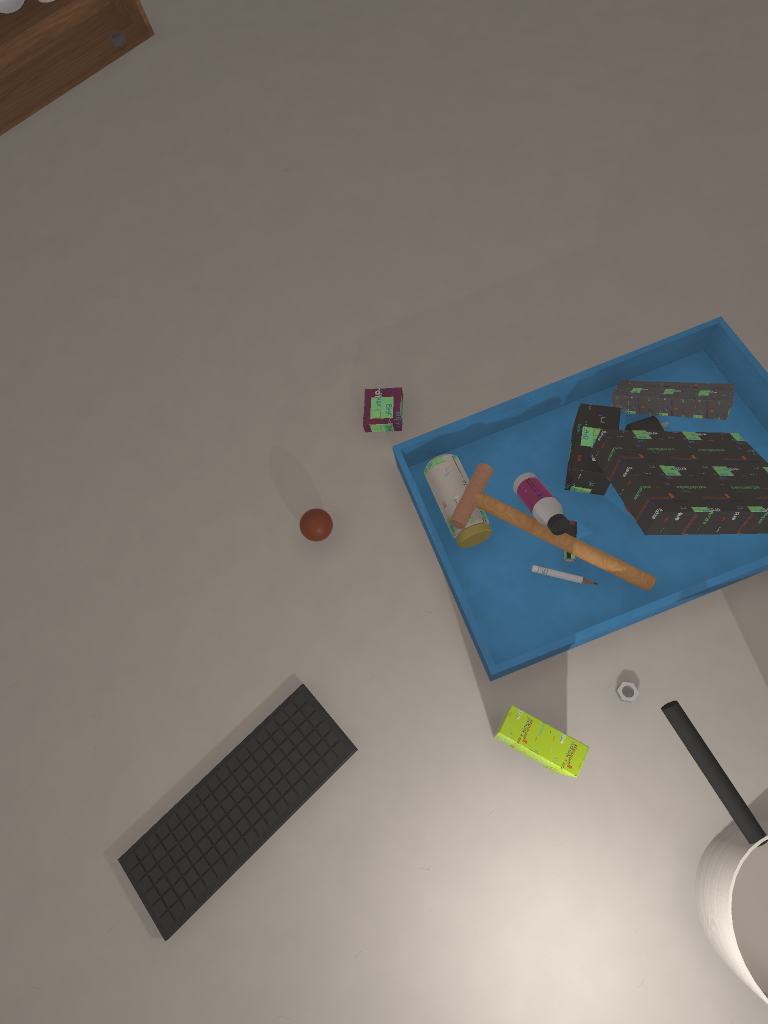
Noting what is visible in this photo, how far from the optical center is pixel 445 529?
980 mm

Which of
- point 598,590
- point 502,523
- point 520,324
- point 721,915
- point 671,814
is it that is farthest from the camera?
point 520,324

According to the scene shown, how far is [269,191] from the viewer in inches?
54.14

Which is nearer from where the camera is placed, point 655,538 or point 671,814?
point 671,814

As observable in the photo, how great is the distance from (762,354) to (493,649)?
0.714 m

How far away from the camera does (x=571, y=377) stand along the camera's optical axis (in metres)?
0.977

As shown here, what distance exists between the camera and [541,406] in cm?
101.3

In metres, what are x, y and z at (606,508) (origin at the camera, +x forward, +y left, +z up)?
(0.954, -0.366, 0.006)

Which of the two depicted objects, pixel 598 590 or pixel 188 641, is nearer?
pixel 598 590

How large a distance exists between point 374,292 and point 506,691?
2.714 feet

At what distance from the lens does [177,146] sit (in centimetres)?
149.1

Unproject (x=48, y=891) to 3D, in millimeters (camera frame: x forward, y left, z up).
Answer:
(851, 493, -557)

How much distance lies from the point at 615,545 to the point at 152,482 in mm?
837

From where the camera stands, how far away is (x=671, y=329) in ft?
3.520

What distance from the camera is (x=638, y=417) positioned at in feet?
3.313

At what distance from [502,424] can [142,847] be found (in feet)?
2.850

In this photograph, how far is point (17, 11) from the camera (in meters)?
1.559
